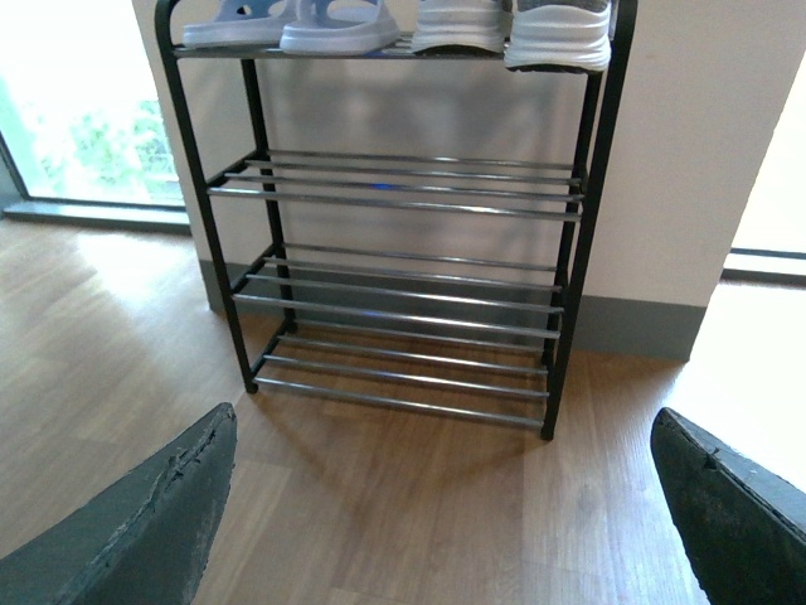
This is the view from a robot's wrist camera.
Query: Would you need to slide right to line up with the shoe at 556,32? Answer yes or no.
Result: Yes
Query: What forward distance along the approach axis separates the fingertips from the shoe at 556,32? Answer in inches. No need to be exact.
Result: 16
